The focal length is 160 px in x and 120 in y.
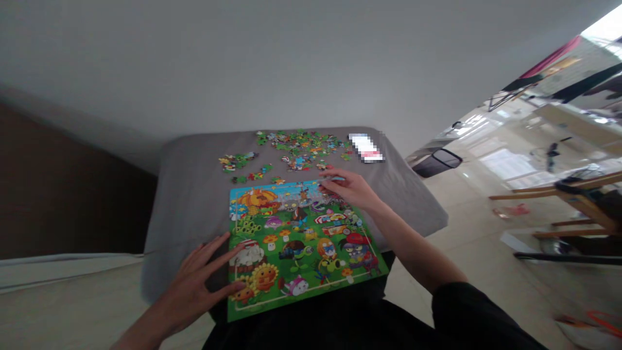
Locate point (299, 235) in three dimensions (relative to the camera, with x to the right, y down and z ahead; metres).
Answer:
(-0.034, 0.170, 0.333)

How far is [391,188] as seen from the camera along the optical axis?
0.45m

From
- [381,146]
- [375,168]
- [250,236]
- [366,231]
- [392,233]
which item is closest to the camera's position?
[392,233]

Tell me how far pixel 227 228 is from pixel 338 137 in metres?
0.47

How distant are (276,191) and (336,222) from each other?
178 millimetres

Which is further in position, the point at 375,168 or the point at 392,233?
the point at 375,168

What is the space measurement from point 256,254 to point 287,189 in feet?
0.61

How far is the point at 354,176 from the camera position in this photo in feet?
0.98

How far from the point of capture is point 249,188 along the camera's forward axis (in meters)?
0.38

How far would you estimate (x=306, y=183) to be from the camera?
417mm

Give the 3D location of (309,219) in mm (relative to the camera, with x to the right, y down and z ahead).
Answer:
(-14, 134, 358)

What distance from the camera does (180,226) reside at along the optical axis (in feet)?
1.00

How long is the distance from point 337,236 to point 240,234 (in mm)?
202

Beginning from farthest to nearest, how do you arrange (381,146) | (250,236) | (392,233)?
1. (381,146)
2. (250,236)
3. (392,233)

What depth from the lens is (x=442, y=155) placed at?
47.06 inches

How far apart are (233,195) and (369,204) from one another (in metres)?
0.30

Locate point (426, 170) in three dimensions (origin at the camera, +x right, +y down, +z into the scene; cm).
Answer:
(90.9, -5.6, 128.1)

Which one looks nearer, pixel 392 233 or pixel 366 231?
pixel 392 233

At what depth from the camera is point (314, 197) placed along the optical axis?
0.40m

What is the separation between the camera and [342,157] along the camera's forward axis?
1.611ft

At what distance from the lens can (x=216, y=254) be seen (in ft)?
0.91

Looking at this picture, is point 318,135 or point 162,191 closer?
point 162,191

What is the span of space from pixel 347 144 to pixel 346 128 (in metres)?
0.09
